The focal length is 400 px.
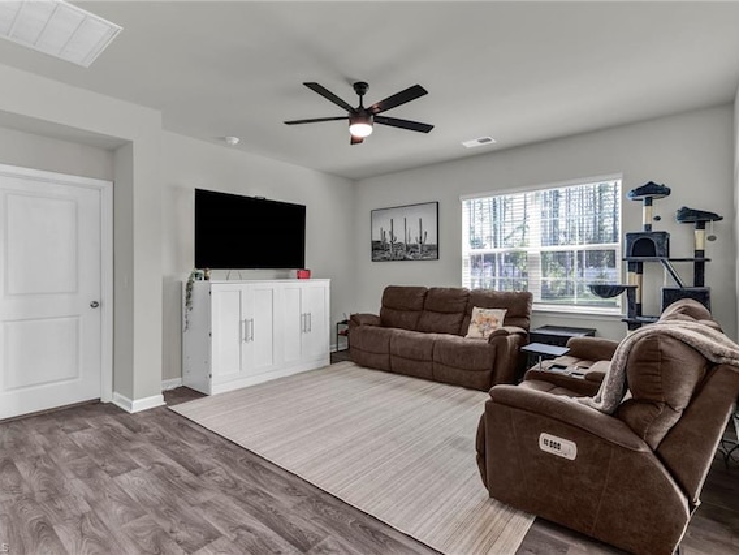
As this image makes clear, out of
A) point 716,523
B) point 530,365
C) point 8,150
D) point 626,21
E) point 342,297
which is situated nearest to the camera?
point 716,523

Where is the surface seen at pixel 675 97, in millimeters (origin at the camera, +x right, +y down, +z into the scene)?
(2649, -1556, 3432)

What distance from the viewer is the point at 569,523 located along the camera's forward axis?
1822 mm

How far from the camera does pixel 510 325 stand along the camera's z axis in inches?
178

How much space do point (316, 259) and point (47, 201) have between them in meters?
3.20

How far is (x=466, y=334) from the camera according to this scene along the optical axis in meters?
4.80

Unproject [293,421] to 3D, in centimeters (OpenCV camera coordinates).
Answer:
(-62, 118, 327)

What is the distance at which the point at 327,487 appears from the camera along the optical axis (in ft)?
7.47

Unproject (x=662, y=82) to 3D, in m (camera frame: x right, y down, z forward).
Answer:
(2.34, -1.55, 3.17)

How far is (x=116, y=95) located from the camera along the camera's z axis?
11.0 feet

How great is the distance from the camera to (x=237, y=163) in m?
4.90

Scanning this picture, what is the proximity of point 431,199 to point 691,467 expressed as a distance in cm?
454

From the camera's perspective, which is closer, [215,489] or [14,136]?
[215,489]

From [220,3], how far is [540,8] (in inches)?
70.6

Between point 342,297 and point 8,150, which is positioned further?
point 342,297

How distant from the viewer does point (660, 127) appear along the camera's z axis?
3905mm

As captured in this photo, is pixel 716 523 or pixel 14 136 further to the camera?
pixel 14 136

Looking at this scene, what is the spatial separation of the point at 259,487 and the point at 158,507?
0.52 m

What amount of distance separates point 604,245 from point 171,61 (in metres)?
4.38

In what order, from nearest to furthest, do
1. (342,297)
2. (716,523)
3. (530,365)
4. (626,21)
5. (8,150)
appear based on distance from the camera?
(716,523) → (626,21) → (8,150) → (530,365) → (342,297)

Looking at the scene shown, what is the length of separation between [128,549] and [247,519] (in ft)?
1.70

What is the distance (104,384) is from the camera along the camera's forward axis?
12.4 feet

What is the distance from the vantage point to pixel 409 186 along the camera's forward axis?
19.5ft
